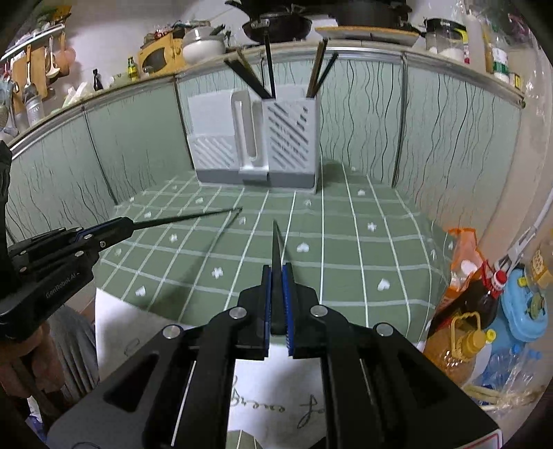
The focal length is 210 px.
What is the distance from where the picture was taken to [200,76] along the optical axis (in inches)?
26.26

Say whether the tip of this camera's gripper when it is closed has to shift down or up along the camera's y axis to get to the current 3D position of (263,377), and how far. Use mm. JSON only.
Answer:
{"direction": "down", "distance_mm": 97}

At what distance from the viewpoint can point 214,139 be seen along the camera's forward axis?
34.4cm

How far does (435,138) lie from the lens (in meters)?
0.443

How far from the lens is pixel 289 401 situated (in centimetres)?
12.5

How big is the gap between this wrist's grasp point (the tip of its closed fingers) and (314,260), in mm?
125

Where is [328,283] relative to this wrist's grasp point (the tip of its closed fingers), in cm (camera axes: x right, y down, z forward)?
(5.7, 3.2, 9.0)

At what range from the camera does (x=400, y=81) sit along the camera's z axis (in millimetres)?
413

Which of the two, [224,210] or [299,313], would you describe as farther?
[224,210]

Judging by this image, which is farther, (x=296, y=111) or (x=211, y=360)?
(x=296, y=111)

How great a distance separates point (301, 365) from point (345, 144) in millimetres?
621

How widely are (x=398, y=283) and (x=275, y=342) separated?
0.486ft

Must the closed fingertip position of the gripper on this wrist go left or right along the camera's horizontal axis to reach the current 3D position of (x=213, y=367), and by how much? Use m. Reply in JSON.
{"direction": "left", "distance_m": 0.018}

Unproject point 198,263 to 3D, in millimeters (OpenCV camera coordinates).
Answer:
(-96, 54, 255)

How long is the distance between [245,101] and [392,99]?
437 millimetres

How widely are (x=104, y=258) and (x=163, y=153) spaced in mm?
688

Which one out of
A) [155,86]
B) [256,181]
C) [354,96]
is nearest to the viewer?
[256,181]

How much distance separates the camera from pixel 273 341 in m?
0.175

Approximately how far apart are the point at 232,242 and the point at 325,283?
0.131m

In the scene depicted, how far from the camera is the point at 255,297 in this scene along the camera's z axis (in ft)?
0.286

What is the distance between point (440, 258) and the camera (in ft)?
0.801

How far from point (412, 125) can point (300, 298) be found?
0.611 meters

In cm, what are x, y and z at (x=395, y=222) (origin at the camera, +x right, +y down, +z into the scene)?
(18.1, 0.3, 28.2)

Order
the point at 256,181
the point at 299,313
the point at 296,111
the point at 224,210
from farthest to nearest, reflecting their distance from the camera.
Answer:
the point at 256,181, the point at 224,210, the point at 296,111, the point at 299,313

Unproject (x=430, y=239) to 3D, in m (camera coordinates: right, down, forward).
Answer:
(0.225, 0.027, 0.247)

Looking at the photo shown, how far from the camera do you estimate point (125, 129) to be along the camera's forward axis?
0.607 m
